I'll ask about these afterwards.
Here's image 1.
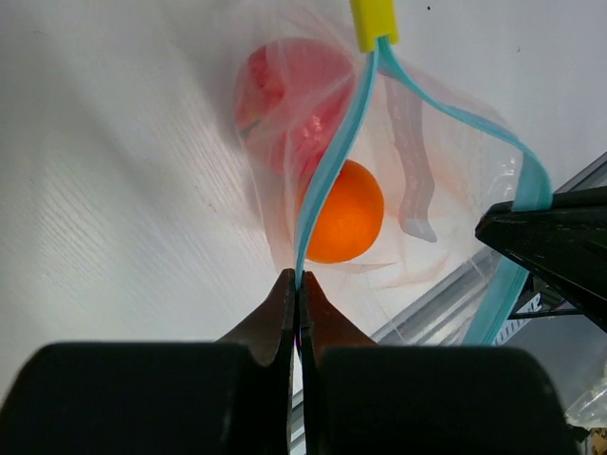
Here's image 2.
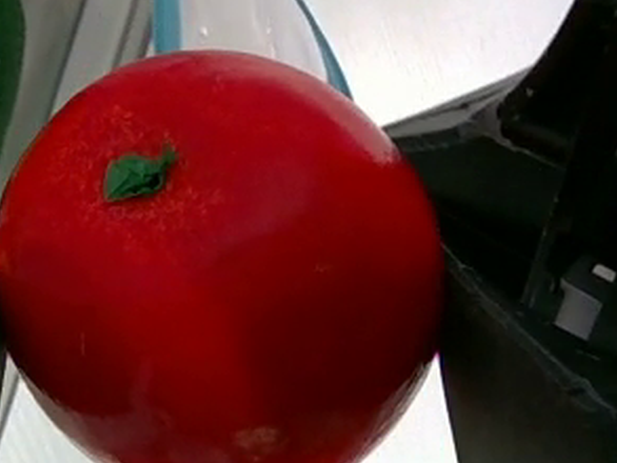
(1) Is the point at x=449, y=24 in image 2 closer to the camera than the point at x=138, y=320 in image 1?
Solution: No.
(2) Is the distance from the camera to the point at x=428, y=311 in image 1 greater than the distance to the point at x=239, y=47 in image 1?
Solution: Yes.
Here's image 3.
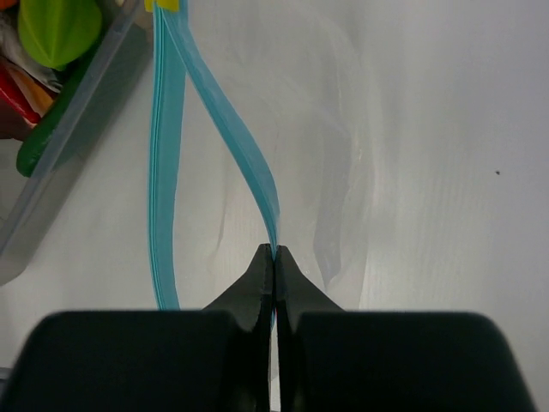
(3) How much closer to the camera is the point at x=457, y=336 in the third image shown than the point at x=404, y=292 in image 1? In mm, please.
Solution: 363 mm.
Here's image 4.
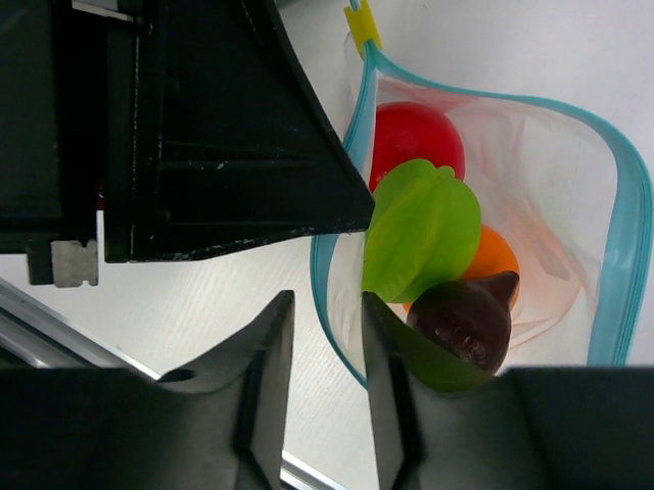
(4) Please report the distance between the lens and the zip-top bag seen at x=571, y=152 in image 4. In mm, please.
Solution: About 289 mm.
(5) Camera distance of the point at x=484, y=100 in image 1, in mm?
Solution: About 358 mm.
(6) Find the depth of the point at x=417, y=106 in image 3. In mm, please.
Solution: About 281 mm.
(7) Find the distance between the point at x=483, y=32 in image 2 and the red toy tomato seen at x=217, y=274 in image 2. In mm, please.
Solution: About 339 mm.
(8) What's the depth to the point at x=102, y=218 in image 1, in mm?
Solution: About 246 mm.
